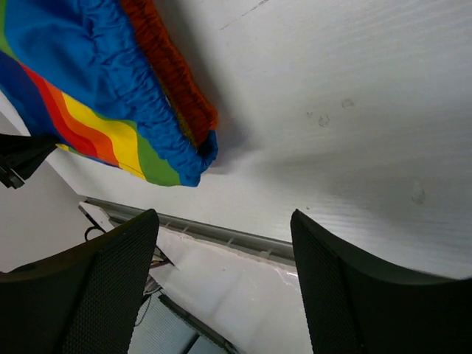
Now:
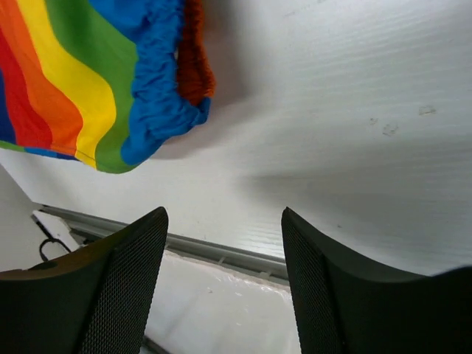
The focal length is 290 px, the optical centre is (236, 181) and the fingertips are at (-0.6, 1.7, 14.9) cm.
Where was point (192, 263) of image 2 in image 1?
[204, 244]
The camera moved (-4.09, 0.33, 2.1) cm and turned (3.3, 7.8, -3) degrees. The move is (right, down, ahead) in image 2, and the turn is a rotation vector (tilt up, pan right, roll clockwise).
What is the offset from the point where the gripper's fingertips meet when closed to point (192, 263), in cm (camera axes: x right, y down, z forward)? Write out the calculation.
Match in image 1: (204, 244)
Lens distortion: small
Without the rotation = (204, 244) rotated by (-3.3, -7.8, 3) degrees = (159, 261)
Shift in x = 159 − 192 = -33 px
Pixels from centre = 159 − 236 = -77 px
Depth = (focal length × move right − pixels from centre × move ahead) ÷ shift = (290 × (-4.09) − (-77) × 2.1) ÷ (-33) = (-1186.1 − (-161.7)) ÷ (-33) = -1024.4 ÷ (-33) = 31.0 cm
Right of the camera = (x − centre x) × depth ÷ focal length = (192 − 236) × 31.0 ÷ 290 = -4.7 cm
Down from the camera = (y − centre y) × depth ÷ focal length = (263 − 181) × 31.0 ÷ 290 = 8.8 cm
Offset = (right, down, depth) − fingertips = (-4.7, 8.8, 31.0) − (-0.6, 1.7, 14.9) = (-4.1, 7.1, 16.1) cm
Between the fingers? no
